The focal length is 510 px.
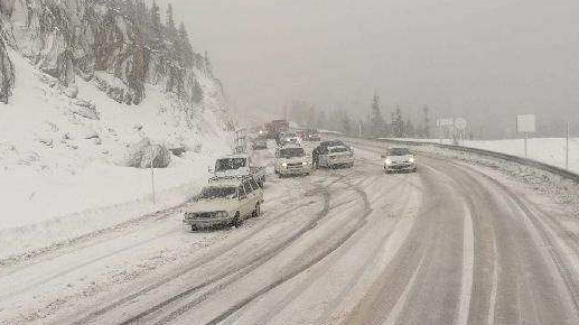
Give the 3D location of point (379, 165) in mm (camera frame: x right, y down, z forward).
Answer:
(6260, 200, 35490)

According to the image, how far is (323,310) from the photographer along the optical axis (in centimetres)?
834

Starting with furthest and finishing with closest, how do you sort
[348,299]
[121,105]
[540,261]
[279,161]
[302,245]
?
[121,105]
[279,161]
[302,245]
[540,261]
[348,299]

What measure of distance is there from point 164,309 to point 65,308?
200 centimetres

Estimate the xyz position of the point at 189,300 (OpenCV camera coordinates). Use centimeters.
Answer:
(-183, 254, 927)

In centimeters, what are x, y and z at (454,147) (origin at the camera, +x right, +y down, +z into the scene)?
(1304, -119, 4028)

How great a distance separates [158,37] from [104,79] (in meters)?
26.8

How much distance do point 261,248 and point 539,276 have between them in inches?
257

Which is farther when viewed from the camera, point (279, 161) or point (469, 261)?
point (279, 161)

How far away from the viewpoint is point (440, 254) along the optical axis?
11.5m

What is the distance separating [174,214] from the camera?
1979 cm

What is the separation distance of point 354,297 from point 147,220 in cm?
1174

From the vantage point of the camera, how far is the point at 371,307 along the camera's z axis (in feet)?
27.6

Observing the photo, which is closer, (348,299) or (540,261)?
(348,299)

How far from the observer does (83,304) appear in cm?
953

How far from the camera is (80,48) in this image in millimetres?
44541

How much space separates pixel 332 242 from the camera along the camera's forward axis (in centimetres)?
1331

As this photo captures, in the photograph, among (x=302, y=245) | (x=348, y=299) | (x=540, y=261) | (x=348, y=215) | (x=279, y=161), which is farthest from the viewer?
(x=279, y=161)

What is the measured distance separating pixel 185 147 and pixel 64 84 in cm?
1016

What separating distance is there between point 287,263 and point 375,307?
339 cm

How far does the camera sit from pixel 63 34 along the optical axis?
41.8 metres

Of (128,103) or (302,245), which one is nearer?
(302,245)

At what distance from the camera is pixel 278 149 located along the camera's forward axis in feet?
107
